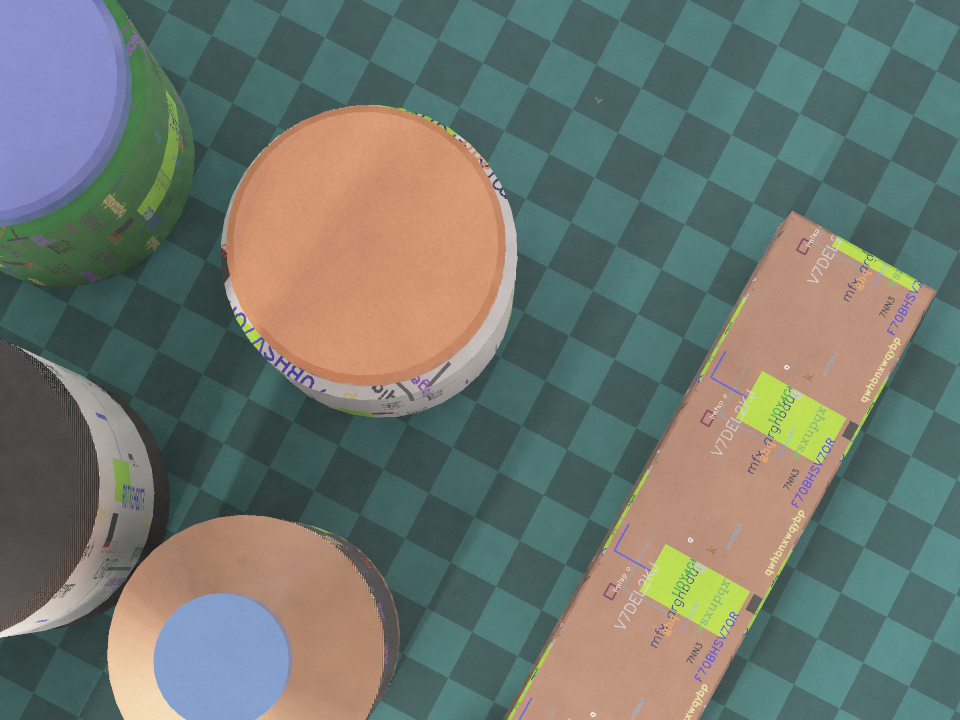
So which is further, pixel (x=340, y=150) or the bottle at (x=253, y=626)?
pixel (x=340, y=150)

Please give distance of pixel (x=363, y=553) from the jar at (x=371, y=259). Report lengths in cm. Digits only.
13.7

The jar at (x=371, y=259) and pixel (x=363, y=553): which is further from the camera?
pixel (x=363, y=553)

Measure the straight-line distance from the bottle at (x=253, y=626) to pixel (x=584, y=139). Report lengths in cm. Digits only.
25.7

How much is the distance from pixel (x=127, y=672) to pixel (x=340, y=150)? Report lengths in cm. Digits only.
14.4

How far into the scene is pixel (x=914, y=272), counting from the camera? Report lengths in cm. Digits only.
82.9

Between pixel (x=717, y=574) and pixel (x=127, y=672), what's closest to the camera?
pixel (x=127, y=672)

